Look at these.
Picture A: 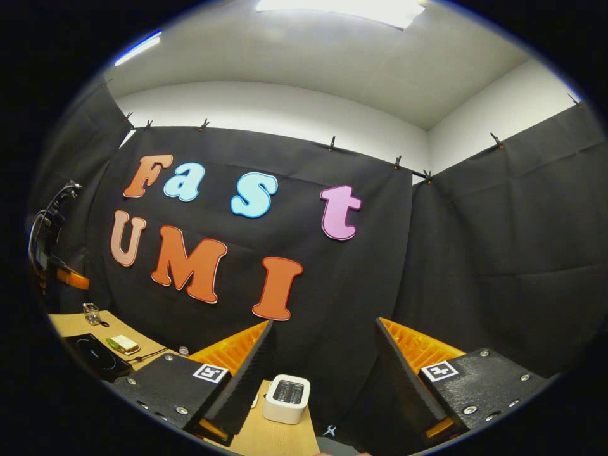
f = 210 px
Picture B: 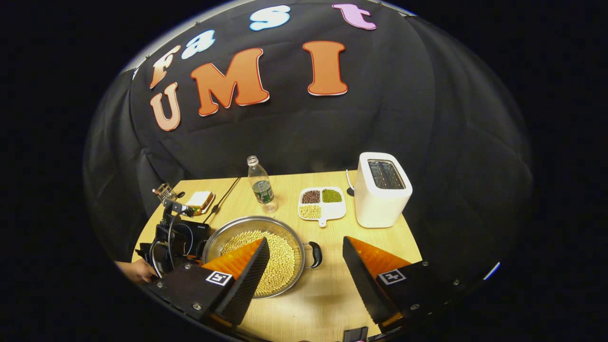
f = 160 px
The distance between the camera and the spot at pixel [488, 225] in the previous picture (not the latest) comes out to 57 cm.
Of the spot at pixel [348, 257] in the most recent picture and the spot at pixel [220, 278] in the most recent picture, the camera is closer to the spot at pixel [220, 278] in the most recent picture.
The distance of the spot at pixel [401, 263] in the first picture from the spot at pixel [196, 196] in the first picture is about 92 cm.
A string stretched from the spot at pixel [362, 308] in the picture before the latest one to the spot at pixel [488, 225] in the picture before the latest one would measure 63 cm.
